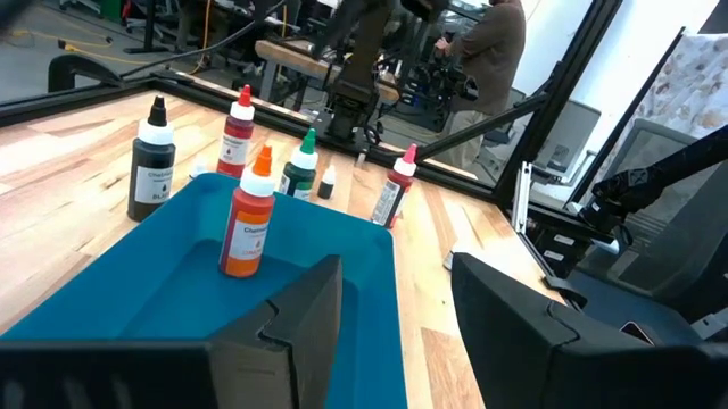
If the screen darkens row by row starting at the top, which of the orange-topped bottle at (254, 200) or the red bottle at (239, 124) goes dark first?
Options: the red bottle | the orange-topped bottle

the red bottle

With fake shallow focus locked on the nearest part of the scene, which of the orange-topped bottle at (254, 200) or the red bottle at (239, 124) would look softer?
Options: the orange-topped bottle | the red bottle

the red bottle

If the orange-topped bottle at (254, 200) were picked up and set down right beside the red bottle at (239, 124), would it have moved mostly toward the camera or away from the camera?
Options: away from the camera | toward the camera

away from the camera

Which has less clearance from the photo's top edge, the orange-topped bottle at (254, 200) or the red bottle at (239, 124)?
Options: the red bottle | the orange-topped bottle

the red bottle

